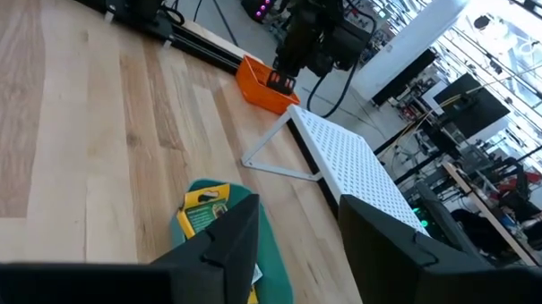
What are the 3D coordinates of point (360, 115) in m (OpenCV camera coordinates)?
(1.447, -0.586, 4.708)

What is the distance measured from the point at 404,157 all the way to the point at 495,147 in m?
1.114

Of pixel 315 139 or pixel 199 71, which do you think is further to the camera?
pixel 199 71

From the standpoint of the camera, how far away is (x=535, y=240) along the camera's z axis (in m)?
2.406

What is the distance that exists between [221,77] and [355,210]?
2.045 feet

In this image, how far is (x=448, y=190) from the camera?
291.1 centimetres

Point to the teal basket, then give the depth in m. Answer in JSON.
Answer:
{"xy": [272, 263], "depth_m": 0.326}

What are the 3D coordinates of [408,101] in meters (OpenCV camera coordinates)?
(2.338, -0.858, 4.923)

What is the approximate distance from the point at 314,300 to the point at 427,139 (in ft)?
11.421

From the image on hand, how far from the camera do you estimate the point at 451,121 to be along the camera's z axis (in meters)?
3.111

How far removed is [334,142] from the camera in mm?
450

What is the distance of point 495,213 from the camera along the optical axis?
2.484m

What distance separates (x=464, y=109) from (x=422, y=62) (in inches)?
80.17

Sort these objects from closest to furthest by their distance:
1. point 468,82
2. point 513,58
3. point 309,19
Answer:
point 309,19, point 468,82, point 513,58

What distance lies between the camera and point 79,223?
0.869ft

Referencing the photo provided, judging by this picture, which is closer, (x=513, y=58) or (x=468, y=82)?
(x=468, y=82)

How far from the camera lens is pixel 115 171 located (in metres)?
0.327

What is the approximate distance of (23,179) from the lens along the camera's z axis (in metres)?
0.259
